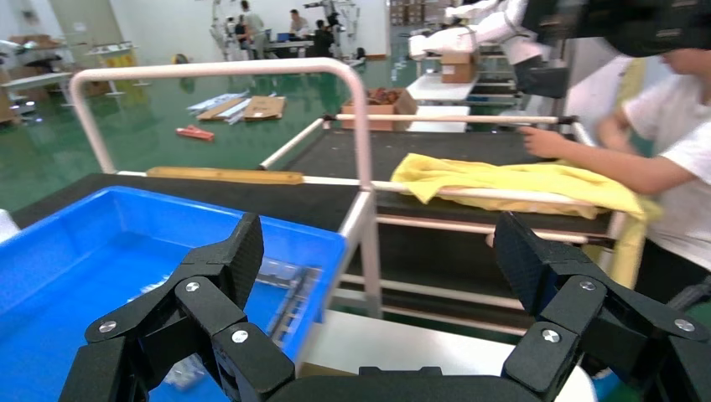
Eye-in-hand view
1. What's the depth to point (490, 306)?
4.0 ft.
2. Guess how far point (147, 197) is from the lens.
1.7 ft.
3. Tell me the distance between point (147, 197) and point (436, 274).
3.3 ft.
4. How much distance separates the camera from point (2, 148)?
13.4 ft.
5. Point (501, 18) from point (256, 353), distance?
5.5 ft.
